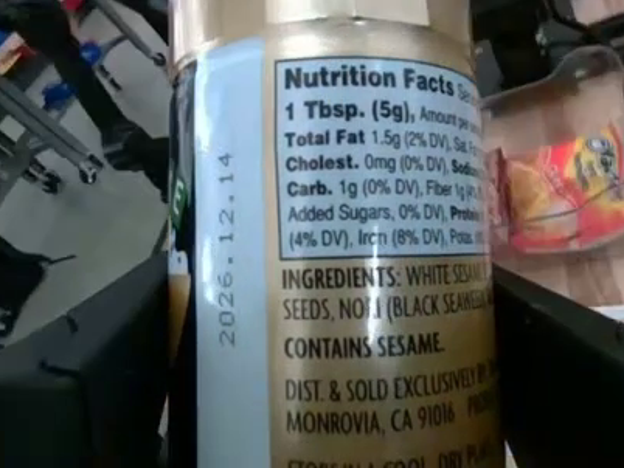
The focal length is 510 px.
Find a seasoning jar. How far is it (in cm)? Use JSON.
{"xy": [315, 220], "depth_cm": 7.0}
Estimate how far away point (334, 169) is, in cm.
7.1
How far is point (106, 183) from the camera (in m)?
3.31
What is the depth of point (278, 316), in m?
0.07
